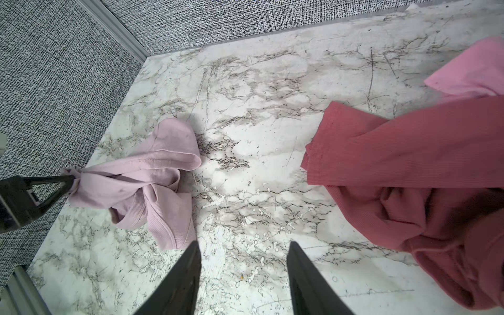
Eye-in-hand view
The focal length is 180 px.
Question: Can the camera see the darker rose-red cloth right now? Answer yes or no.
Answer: yes

